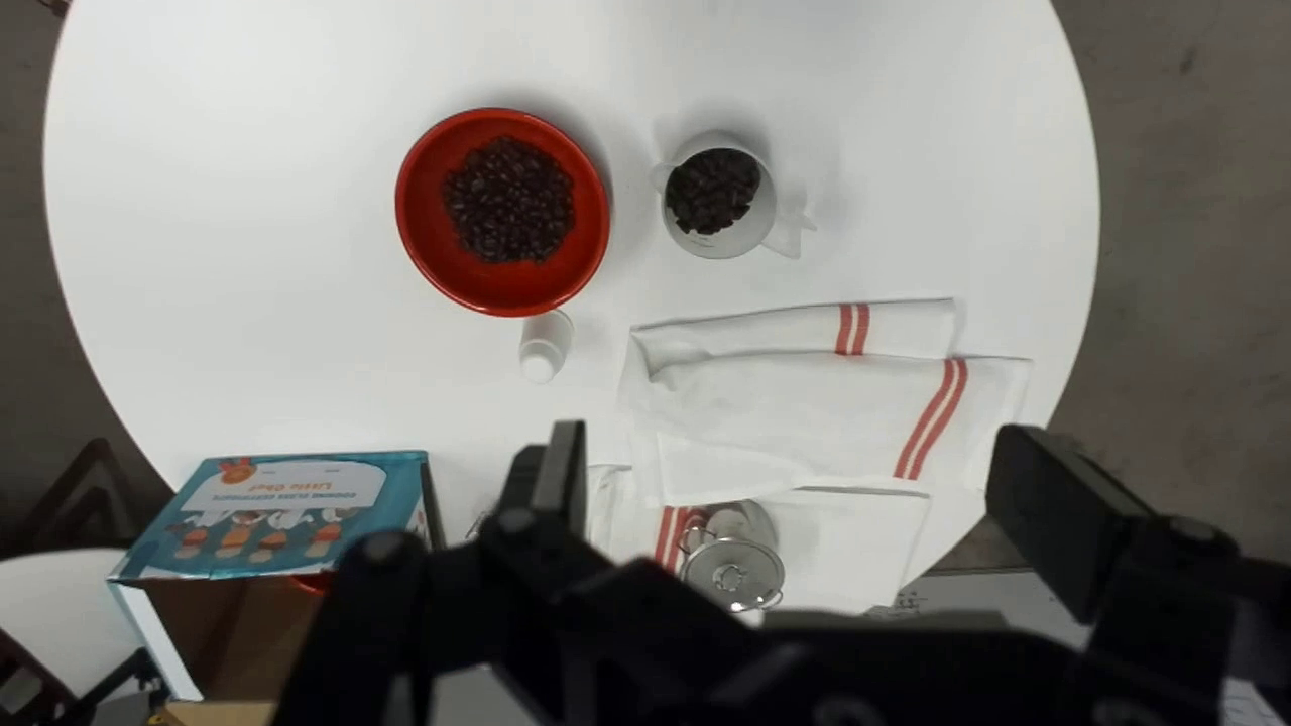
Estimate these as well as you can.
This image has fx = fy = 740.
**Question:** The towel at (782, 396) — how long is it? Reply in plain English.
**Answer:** The actual length of the towel at (782, 396) is close to 36.1 centimetres.

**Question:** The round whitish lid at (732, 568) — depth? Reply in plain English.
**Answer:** From the viewpoint of this photo, the round whitish lid at (732, 568) is 68.3 centimetres away.

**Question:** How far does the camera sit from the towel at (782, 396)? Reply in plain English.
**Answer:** The estimated depth of the towel at (782, 396) from the camera is 67.1 centimetres.

